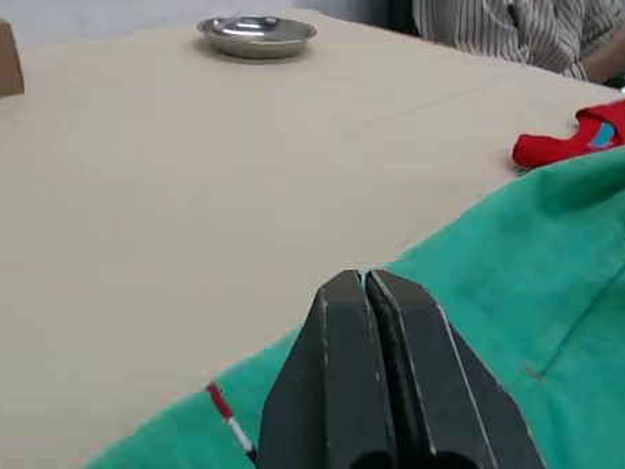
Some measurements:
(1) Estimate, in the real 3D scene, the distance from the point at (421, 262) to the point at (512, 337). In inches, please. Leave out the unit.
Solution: 2.1
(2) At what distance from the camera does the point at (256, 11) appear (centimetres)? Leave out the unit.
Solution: 79.0
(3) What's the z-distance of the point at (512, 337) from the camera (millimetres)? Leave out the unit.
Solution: 214
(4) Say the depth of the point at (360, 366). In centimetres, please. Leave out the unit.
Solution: 6.7
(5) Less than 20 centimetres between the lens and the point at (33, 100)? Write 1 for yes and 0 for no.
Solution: 0
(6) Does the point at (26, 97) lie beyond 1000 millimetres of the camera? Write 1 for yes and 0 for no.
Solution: 0
